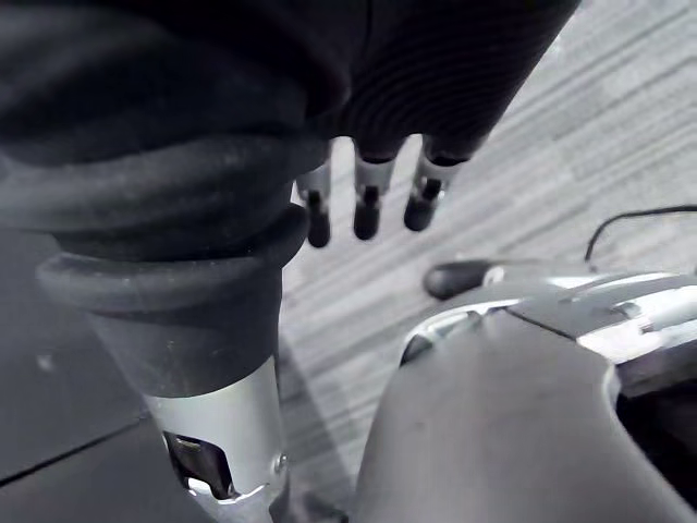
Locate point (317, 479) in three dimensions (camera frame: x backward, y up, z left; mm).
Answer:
(-648, -404, 42)

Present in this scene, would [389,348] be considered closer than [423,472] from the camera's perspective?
No

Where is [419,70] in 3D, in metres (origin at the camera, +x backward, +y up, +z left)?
(-0.071, 0.044, -0.017)

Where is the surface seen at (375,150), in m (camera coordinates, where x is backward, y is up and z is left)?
(-0.110, 0.041, -0.012)

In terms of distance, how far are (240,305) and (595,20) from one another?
70.4 centimetres

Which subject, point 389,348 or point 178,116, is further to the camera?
point 389,348

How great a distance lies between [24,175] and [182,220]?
0.019 meters

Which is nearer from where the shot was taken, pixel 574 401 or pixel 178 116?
pixel 178 116

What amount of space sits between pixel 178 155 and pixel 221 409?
50mm

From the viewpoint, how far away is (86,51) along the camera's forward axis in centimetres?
3.2

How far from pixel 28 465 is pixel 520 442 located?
0.331 meters

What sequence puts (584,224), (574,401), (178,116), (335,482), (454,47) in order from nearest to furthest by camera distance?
1. (178,116)
2. (454,47)
3. (574,401)
4. (584,224)
5. (335,482)

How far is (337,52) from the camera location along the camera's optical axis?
0.152ft

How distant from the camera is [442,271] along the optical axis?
550mm

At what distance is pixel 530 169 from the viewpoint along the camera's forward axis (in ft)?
1.711

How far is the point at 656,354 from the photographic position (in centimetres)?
12.5

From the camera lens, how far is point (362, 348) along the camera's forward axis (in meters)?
0.616

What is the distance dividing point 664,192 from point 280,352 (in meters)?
0.678

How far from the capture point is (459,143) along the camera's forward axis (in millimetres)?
113

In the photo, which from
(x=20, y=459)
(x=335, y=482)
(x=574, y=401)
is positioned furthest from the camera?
(x=335, y=482)

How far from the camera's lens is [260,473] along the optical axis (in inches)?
3.23

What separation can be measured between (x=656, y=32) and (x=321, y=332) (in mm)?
701

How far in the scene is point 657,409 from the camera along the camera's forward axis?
13.7cm
